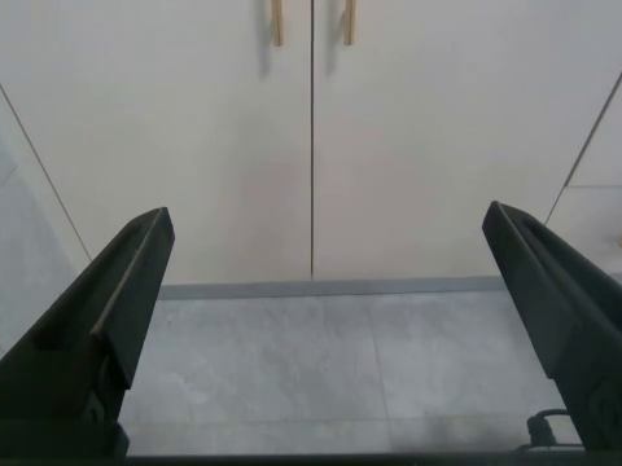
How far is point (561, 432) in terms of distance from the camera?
764mm

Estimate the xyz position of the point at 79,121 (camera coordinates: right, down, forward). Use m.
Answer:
(-0.319, -0.155, 0.569)

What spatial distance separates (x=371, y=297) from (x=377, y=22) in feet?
1.969

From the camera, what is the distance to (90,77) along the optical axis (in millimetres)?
529

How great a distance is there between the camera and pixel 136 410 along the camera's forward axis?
2.560ft

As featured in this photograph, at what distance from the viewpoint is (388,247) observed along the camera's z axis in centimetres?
79.7

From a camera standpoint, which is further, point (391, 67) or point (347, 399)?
point (347, 399)

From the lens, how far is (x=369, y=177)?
0.675 m

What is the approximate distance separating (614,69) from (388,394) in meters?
0.640

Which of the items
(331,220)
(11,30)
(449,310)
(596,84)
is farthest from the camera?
(449,310)

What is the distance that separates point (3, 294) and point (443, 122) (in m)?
0.670

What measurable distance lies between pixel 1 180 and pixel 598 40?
0.818 m

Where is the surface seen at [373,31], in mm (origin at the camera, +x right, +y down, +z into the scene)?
(77, -247, 516)

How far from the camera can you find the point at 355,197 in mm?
702

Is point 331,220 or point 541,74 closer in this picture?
point 541,74

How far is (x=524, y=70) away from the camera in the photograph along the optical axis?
22.17 inches

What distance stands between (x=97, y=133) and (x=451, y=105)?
0.500m

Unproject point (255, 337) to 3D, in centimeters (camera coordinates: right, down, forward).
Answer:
(-11.7, 22.2, 89.1)

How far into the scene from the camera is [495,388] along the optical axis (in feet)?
2.693

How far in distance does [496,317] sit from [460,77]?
1.875 ft

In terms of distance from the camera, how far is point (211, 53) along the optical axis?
0.521 meters

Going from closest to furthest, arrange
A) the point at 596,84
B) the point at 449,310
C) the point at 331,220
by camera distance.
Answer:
the point at 596,84 < the point at 331,220 < the point at 449,310

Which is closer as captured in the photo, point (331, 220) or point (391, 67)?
point (391, 67)
